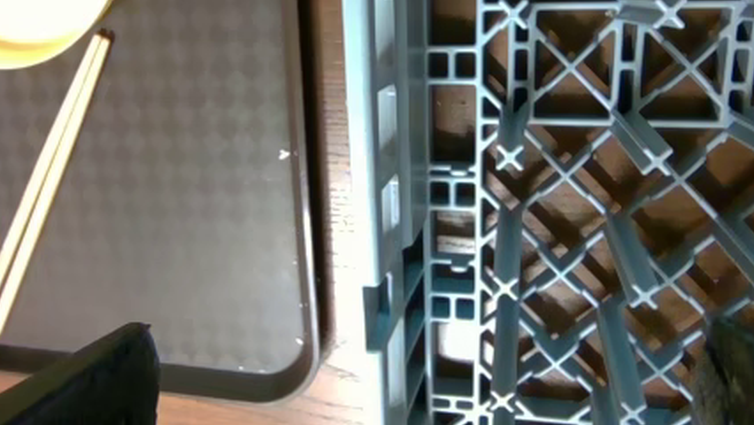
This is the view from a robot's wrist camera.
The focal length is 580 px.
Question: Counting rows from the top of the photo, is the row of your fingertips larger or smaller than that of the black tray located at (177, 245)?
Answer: Larger.

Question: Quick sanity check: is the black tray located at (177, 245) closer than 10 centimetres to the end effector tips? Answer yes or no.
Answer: No.

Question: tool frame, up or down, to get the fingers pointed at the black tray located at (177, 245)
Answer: Down.

